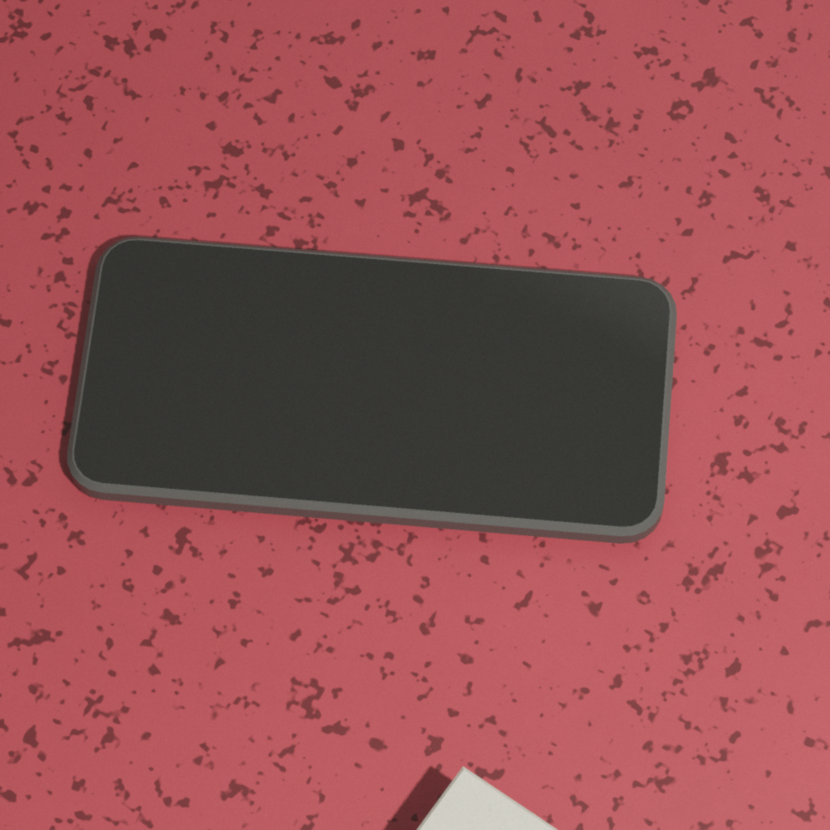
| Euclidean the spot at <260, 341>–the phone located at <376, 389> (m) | 0.034 |
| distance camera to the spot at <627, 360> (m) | 0.810 |
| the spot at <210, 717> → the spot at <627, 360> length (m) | 0.143 |
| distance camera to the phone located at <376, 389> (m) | 0.807 |
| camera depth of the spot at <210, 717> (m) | 0.779 |
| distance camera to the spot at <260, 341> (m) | 0.813 |
